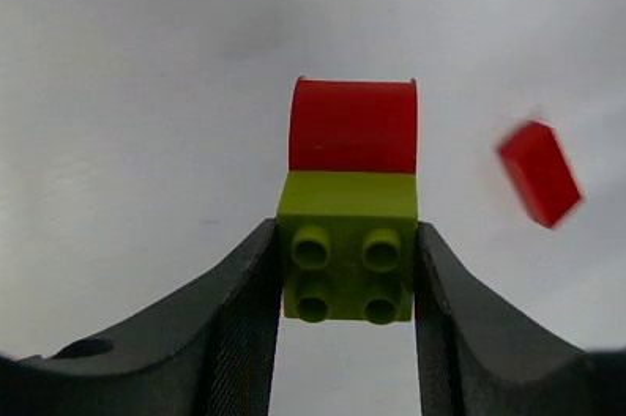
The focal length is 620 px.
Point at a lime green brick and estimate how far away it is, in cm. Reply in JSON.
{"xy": [346, 222], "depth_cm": 13.4}
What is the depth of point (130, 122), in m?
0.274
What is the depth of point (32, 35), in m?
0.247
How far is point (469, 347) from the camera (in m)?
0.075
